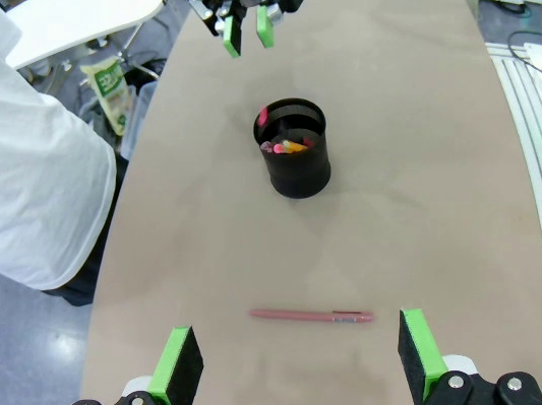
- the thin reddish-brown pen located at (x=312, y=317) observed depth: 401 millimeters
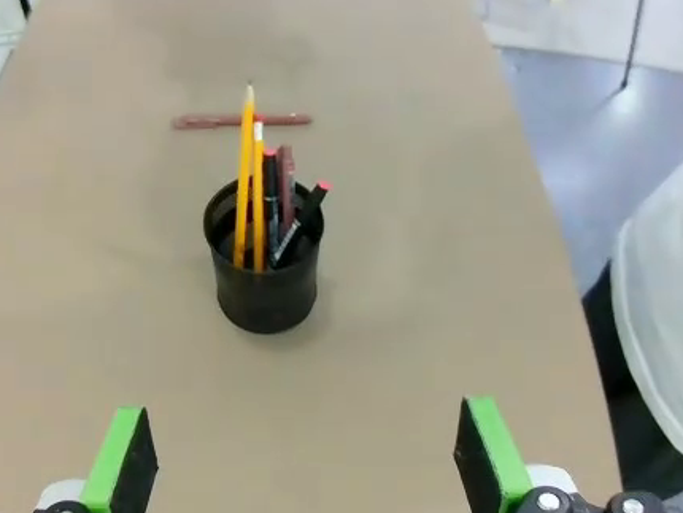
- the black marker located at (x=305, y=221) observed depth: 408 millimeters
